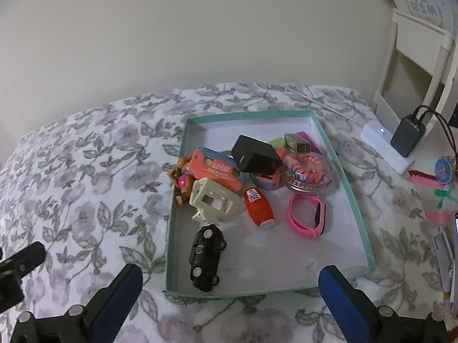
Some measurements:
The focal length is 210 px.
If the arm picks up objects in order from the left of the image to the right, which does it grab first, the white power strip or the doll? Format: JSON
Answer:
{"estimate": "the doll"}
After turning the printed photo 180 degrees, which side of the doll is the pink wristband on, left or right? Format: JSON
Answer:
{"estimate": "left"}
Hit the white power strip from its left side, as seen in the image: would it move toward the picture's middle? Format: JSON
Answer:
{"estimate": "no"}
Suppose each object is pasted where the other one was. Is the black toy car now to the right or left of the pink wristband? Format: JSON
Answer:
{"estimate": "right"}
